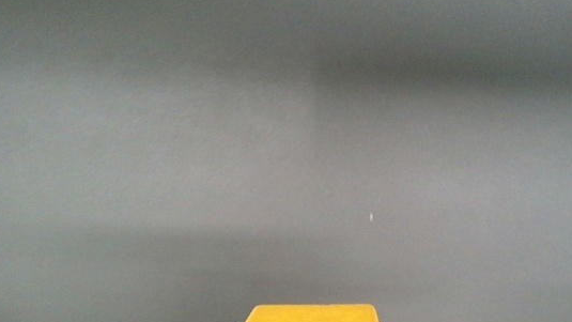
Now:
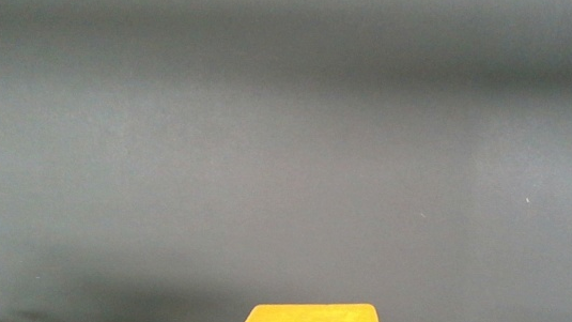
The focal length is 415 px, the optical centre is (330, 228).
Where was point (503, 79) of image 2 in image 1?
[340, 73]
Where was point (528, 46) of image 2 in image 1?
[369, 32]
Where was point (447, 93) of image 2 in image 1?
[276, 89]
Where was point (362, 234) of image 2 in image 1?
[188, 253]
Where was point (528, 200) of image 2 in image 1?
[373, 216]
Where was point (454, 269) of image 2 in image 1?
[292, 293]
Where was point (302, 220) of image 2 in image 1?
[120, 237]
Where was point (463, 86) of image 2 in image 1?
[294, 80]
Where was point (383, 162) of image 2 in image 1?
[206, 170]
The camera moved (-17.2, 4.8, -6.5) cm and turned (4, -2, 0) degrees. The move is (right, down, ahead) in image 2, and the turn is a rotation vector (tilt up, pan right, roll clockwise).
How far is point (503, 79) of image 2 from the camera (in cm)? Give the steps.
In image 1: (340, 73)
Lens distortion: small
Without the rotation = (340, 73) rotated by (-4, 2, 0) degrees = (354, 105)
Parallax in x = 354 - 503 = -149 px
Pixels from centre = 354 - 330 = 24 px
Depth = (focal length · move right - pixels from centre · move ahead) / parallax = (415 · (-17.2) - 24 · (-6.5)) / (-149) = (-7138 - (-156)) / (-149) = -6982 / (-149) = 46.9 cm
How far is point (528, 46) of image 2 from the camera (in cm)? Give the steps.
In image 1: (369, 32)
Lens distortion: small
Without the rotation = (369, 32) rotated by (-4, 2, 0) degrees = (382, 66)
Parallax in x = 382 - 528 = -146 px
Pixels from centre = 382 - 330 = 52 px
Depth = (focal length · move right - pixels from centre · move ahead) / parallax = (415 · (-17.2) - 52 · (-6.5)) / (-146) = (-7138 - (-338)) / (-146) = -6800 / (-146) = 46.6 cm
